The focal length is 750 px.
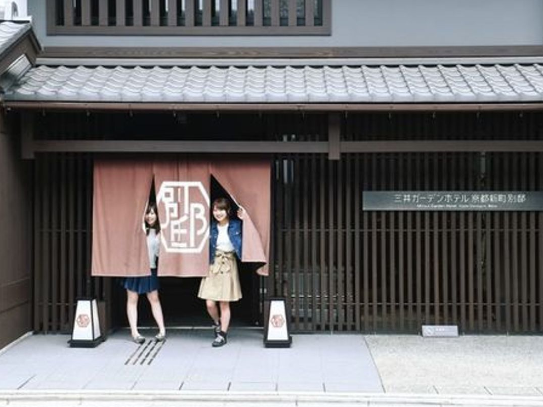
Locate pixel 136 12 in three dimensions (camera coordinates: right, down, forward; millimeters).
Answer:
(-2067, -2927, 11382)

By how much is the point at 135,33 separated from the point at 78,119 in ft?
5.15

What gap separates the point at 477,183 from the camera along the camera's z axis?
11.1m

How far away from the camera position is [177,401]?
26.1 feet

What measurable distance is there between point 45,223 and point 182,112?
2749 millimetres

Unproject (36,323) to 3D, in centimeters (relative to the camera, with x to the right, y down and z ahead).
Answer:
(-350, 179, 1117)

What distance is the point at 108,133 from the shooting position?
11471 millimetres

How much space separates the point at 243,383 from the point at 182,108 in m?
3.72

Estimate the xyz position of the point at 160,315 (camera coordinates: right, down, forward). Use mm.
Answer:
(-1595, 1609, 10732)

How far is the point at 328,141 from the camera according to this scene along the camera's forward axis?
1045cm

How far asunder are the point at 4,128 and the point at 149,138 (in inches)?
100

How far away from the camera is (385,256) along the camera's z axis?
36.8ft

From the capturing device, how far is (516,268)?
36.4ft

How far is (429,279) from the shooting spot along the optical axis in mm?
11191

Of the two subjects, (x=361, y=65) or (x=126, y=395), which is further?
(x=361, y=65)

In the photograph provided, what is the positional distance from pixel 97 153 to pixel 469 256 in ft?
18.6

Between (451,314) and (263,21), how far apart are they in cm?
529

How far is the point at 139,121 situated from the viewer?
1179 cm

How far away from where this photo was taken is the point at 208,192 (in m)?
10.6

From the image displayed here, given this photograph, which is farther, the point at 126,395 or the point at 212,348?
the point at 212,348

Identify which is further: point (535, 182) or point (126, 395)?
point (535, 182)
